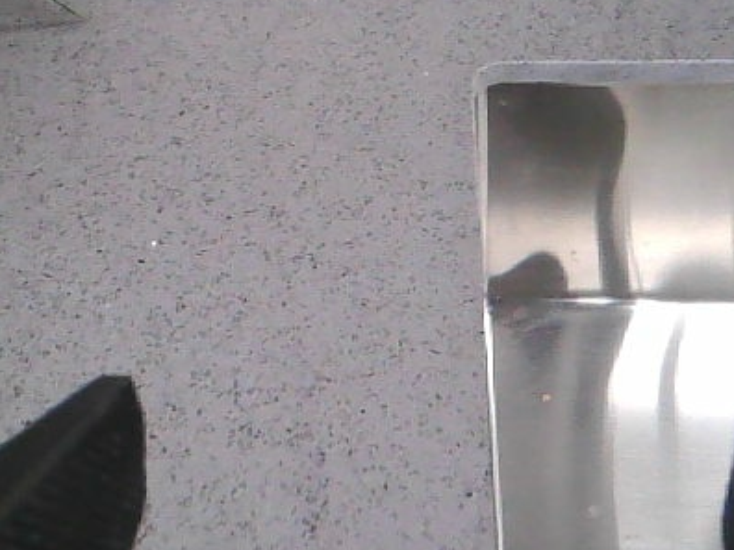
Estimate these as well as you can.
* **range to the spot at (x=677, y=491) (centimeters):** 53.7
* **range to the spot at (x=91, y=543) (centimeters):** 10.2
* **range to the spot at (x=686, y=95) (centimeters):** 44.8
* **range to the spot at (x=45, y=439) (centimeters):** 9.7
* **range to the spot at (x=627, y=100) (centimeters):** 45.0
* **range to the spot at (x=595, y=367) (centimeters):** 58.3
